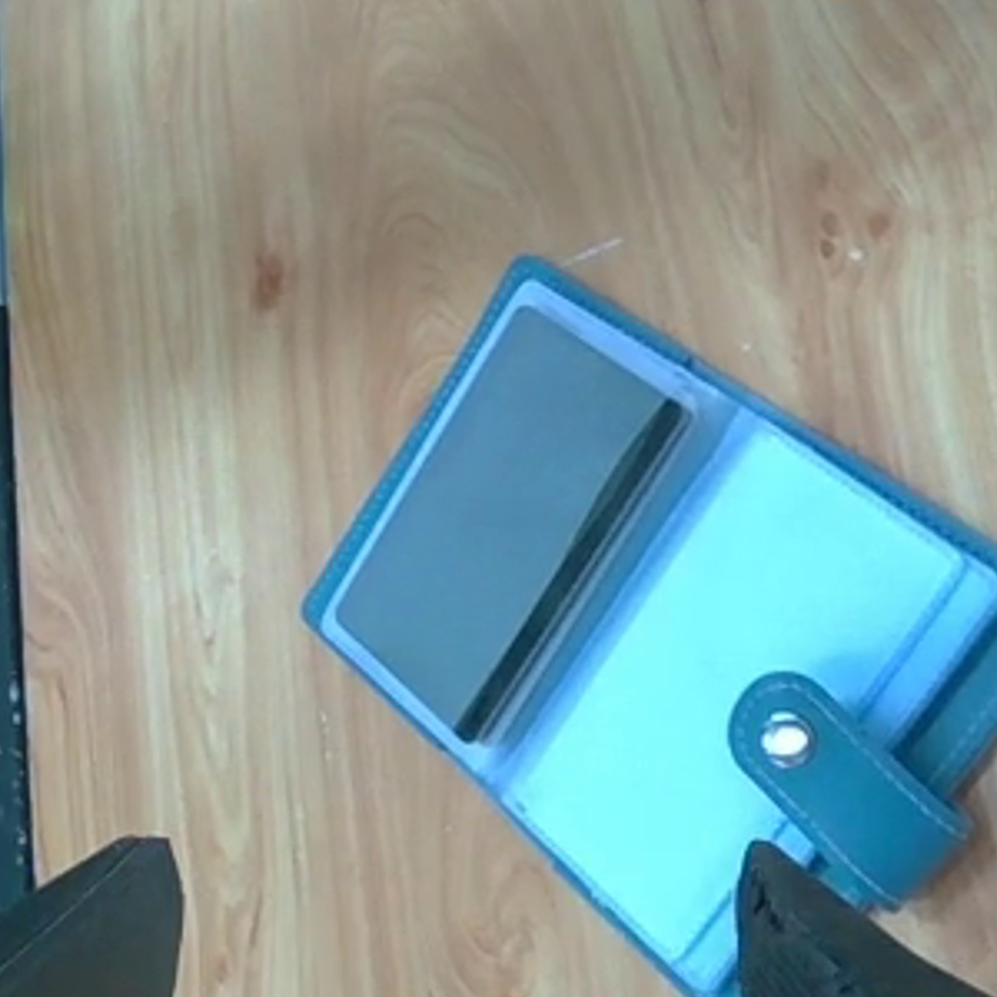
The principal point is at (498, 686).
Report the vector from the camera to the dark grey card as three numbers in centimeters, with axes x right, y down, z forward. [0.0, -3.8, 31.7]
